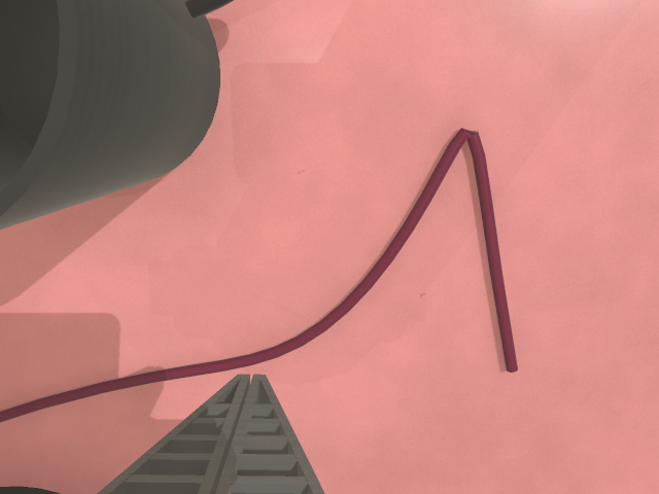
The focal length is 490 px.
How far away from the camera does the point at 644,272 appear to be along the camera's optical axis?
20.7cm

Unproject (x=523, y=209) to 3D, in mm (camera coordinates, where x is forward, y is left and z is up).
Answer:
(200, -80, 15)

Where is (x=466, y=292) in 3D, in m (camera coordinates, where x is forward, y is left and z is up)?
(0.208, -0.059, -0.020)

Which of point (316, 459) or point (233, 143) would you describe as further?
point (316, 459)

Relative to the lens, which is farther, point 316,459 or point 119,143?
point 316,459

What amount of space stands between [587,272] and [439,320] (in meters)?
0.065

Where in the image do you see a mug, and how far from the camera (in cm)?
(102, 99), 9.4 cm

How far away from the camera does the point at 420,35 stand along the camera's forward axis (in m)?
0.183

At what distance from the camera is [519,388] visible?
0.220 m

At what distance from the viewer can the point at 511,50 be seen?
184 mm

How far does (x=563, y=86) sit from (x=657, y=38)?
0.038 metres

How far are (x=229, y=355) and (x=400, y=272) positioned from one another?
84mm

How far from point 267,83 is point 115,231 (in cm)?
8.6

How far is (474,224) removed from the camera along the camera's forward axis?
0.201m

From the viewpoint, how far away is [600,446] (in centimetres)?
22.8

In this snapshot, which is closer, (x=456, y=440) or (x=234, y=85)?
(x=234, y=85)

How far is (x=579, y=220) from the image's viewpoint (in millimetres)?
201

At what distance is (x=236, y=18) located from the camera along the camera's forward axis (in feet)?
0.594
